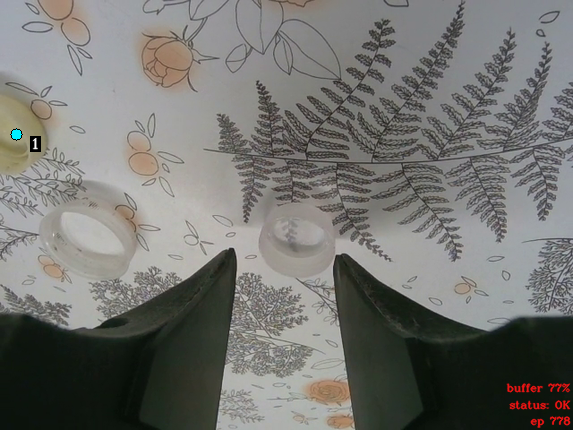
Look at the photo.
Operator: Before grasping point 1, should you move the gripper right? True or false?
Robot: False
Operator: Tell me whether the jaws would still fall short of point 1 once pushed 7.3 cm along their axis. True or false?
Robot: False
